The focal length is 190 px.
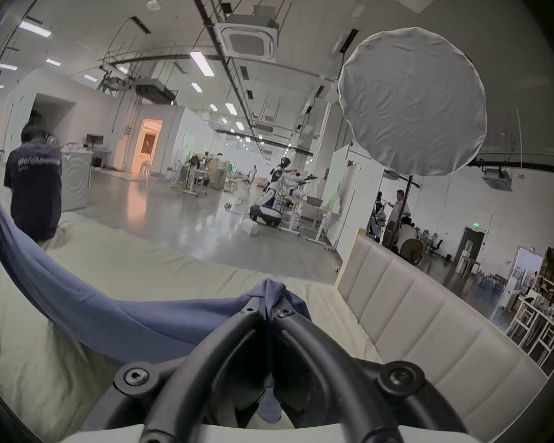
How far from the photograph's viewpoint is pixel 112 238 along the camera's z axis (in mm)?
870

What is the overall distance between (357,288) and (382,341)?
0.315 m

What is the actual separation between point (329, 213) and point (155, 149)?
6.438 meters

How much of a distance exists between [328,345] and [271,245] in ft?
10.479

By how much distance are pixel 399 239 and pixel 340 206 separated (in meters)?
1.403

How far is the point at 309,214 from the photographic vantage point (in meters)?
5.727

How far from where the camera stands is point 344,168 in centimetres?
372.3

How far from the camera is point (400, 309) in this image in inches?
21.51

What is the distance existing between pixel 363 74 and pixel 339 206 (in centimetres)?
321.7

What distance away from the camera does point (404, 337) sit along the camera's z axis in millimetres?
473

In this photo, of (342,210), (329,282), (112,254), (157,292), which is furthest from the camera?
(342,210)

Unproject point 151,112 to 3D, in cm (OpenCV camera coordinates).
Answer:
(-481.8, -420.5, 543.3)

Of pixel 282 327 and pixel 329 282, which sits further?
pixel 329 282

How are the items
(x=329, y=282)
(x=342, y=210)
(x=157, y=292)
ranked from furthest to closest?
(x=342, y=210)
(x=329, y=282)
(x=157, y=292)

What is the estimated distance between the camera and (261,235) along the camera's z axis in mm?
3636

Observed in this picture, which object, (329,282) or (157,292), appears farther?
(329,282)

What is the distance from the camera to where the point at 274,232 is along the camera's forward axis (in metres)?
4.092

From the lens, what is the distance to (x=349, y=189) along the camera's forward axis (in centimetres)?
356.1

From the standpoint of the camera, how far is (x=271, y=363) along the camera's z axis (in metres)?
0.086

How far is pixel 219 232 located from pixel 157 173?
4843 millimetres

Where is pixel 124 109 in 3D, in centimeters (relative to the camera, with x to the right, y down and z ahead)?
(-567.5, -418.6, 468.1)

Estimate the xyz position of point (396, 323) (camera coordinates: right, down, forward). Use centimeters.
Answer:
(43.7, 37.0, 53.9)

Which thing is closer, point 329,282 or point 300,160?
point 329,282
